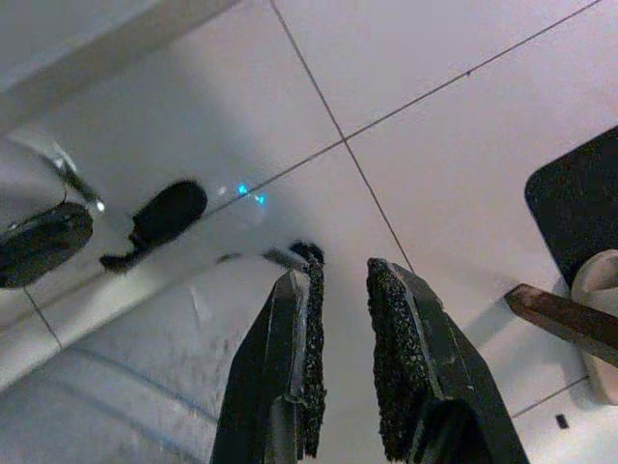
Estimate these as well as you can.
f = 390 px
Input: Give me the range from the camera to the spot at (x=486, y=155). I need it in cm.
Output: 68.8
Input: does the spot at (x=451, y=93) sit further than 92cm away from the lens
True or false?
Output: False
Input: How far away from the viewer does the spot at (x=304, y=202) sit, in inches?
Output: 25.6
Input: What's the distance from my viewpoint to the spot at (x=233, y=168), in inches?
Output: 25.1
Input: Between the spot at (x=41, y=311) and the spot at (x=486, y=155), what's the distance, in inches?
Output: 30.5
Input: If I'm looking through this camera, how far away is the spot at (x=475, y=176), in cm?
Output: 68.6
